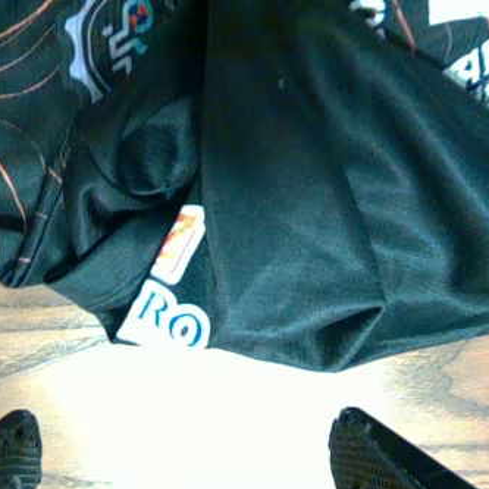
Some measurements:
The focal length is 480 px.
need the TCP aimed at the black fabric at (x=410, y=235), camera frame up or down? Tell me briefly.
It has to go up to point at the black fabric at (x=410, y=235).

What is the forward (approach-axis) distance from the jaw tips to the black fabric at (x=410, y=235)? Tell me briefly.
78 mm ahead.

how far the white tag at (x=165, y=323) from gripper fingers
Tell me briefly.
approx 71 mm

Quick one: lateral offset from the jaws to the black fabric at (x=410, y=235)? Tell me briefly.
About 76 mm right.

